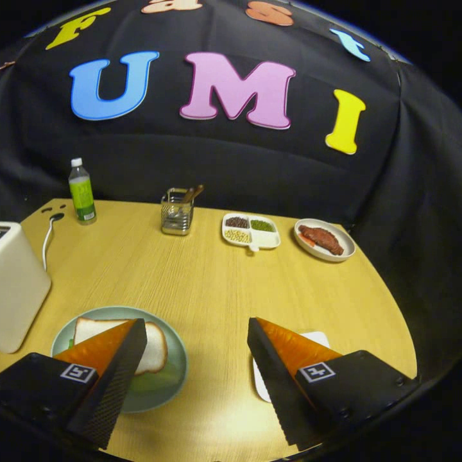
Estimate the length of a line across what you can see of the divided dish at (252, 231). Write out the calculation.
Actual size ≈ 16.4 cm
Edges: (221, 228), (279, 237)
Size in pixels = √((279 - 221)² + (237 - 228)²) = 59 px
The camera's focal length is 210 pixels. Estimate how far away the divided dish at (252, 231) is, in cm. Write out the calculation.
Distance = focal length · actual size / size in pixels = 210 · 16.4 / 59 = 58.4 cm
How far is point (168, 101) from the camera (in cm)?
51.6
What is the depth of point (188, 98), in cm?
50.8
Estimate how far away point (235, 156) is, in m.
0.633
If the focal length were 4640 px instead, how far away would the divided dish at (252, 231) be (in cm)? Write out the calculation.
Distance = focal length · actual size / size in pixels = 4640 · 16.4 / 59 = 1289.8 cm
